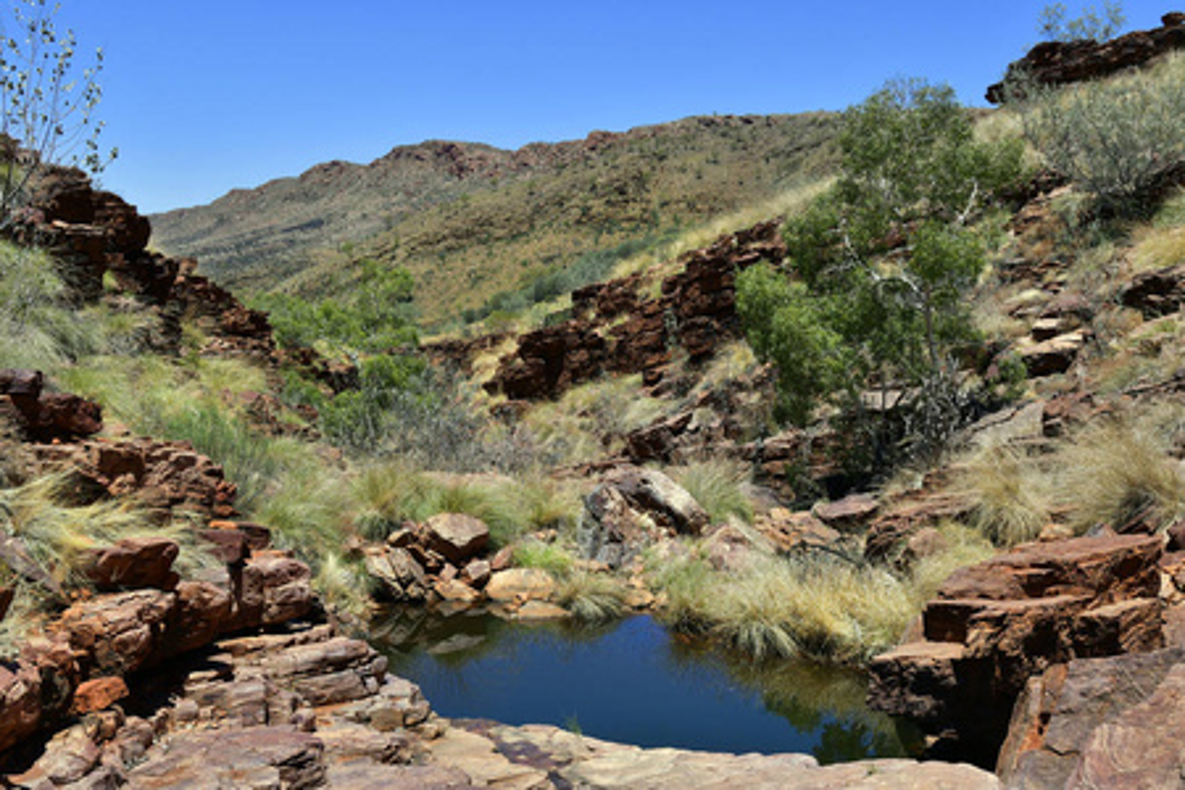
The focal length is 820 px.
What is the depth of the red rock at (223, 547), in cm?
551.8
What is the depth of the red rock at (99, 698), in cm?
385.0
